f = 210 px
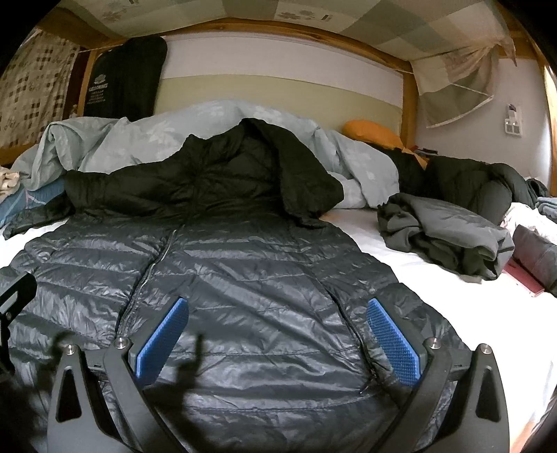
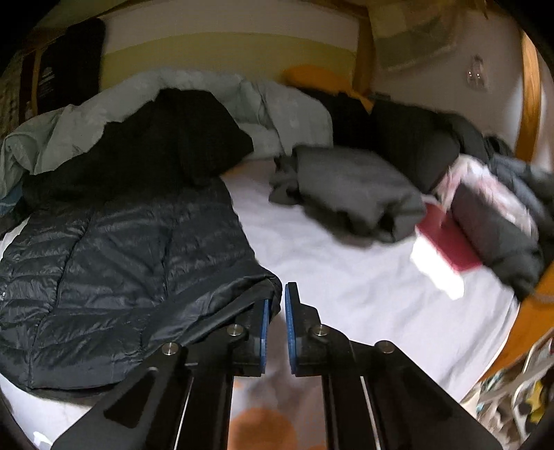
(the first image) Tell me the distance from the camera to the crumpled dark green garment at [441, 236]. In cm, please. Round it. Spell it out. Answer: twenty-five centimetres
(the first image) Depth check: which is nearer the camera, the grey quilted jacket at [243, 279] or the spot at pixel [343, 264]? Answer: the grey quilted jacket at [243, 279]
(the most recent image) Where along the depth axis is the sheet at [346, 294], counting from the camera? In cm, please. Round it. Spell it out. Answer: twenty-two centimetres
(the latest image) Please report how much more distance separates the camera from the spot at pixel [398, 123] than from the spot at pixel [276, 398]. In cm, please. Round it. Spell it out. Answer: forty centimetres
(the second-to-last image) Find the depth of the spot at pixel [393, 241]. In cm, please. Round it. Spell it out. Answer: thirty-four centimetres
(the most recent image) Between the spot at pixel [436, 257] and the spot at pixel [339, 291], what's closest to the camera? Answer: the spot at pixel [339, 291]
